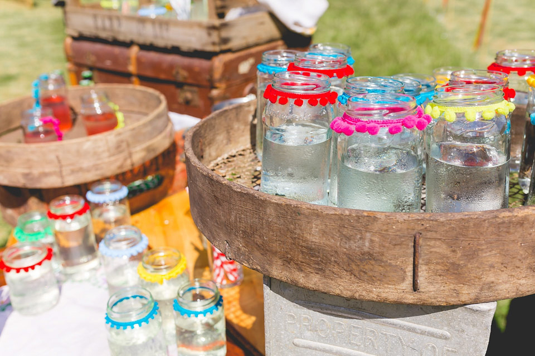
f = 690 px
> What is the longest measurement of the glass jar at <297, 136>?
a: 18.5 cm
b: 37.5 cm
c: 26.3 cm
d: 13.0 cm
d
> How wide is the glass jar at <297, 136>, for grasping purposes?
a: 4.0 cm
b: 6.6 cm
b
